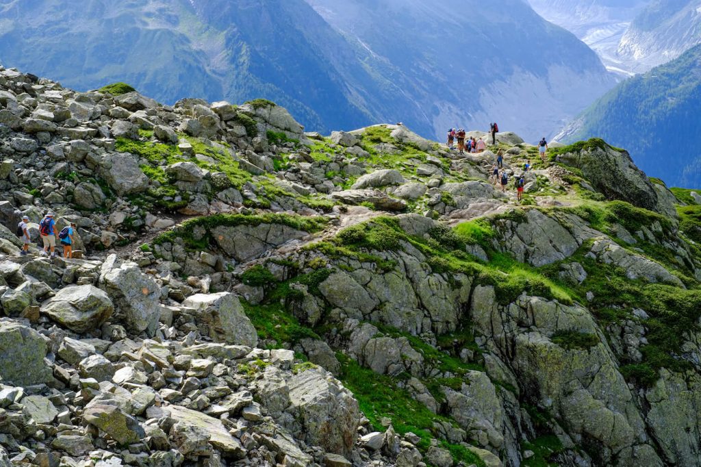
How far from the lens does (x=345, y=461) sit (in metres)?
21.0

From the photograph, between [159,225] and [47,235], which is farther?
[159,225]

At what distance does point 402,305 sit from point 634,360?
17.9m

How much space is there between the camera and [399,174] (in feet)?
183

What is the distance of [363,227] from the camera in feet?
134

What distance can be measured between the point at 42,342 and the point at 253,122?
1742 inches

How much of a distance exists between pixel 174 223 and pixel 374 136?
40125mm

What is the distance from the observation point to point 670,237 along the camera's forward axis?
186ft

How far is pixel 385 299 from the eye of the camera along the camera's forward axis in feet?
121

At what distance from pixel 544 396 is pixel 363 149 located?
3764cm

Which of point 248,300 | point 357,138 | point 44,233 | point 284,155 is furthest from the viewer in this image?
point 357,138

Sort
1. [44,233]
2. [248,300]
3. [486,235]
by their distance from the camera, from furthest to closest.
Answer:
1. [486,235]
2. [248,300]
3. [44,233]

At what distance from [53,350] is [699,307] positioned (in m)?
45.5

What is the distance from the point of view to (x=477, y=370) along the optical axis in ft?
114

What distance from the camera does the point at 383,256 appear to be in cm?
3922

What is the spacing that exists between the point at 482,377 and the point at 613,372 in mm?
10512

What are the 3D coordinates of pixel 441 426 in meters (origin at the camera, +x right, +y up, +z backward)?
(4.80, -10.23, -28.92)

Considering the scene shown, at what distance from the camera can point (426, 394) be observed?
31281 millimetres

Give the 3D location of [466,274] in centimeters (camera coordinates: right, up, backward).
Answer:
(871, -306, -4103)

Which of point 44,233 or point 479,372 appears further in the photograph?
point 479,372

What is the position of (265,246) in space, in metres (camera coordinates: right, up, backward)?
(-5.93, -0.88, -38.03)

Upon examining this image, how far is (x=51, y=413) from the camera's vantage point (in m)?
15.6
